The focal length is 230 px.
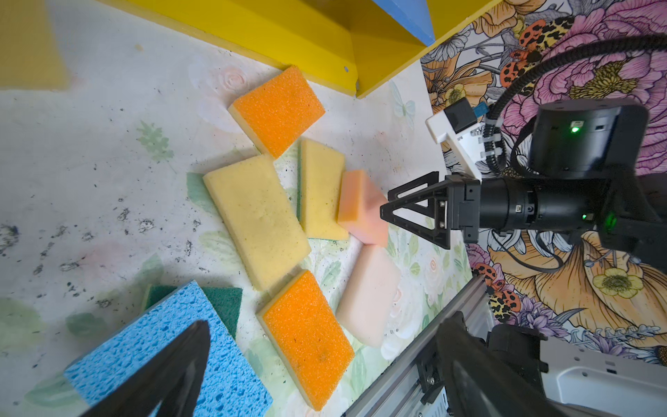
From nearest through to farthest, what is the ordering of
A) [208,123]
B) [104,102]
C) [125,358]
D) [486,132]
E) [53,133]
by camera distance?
[125,358] → [53,133] → [104,102] → [208,123] → [486,132]

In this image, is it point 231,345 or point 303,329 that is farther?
point 303,329

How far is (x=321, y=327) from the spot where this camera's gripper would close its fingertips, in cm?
18.4

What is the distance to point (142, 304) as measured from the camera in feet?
0.57

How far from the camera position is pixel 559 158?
8.73 inches

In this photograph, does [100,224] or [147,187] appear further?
[147,187]

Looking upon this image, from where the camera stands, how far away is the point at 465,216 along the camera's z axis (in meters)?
0.25

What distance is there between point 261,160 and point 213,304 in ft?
0.45

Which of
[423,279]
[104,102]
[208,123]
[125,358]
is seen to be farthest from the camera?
[423,279]

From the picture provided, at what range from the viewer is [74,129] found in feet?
0.57

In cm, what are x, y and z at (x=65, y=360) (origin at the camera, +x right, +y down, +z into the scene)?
(-16.7, 9.7, 15.1)

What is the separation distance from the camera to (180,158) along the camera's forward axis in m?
0.22

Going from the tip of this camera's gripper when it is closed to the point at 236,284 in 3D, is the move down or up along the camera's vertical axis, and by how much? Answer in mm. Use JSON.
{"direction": "down", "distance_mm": 26}

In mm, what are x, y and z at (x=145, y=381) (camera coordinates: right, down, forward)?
(-50, 47, 64)

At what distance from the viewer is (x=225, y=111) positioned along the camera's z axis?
256mm

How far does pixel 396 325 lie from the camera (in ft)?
1.23

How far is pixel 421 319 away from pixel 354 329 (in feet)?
0.65

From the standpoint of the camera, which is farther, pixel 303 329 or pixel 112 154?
pixel 303 329

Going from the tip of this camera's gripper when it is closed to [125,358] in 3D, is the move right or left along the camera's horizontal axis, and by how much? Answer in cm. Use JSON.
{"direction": "left", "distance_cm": 12.3}

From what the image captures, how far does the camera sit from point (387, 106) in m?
0.49

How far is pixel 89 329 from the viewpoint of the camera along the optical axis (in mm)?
160

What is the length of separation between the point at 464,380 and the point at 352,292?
0.769 feet

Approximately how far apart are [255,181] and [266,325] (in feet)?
0.43

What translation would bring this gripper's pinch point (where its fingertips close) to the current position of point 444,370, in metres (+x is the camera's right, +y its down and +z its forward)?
(0.050, 0.015, 0.002)

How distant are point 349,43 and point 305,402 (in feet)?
1.63

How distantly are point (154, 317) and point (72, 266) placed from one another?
67 mm

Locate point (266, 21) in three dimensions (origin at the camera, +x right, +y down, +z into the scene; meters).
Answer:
(-0.076, -0.216, 0.303)
